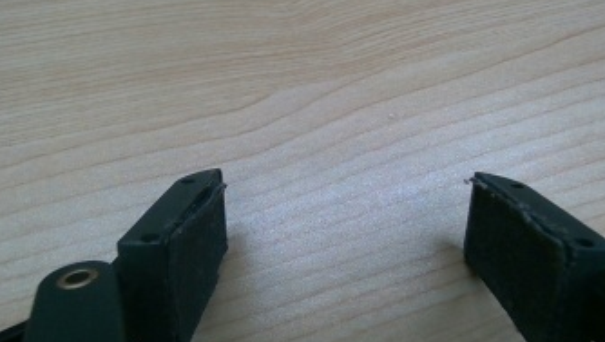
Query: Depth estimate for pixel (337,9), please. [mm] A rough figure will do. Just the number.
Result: 156
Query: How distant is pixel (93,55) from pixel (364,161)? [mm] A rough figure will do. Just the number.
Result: 106
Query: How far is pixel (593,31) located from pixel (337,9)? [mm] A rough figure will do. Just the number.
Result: 99
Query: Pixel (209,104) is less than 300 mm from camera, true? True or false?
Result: True
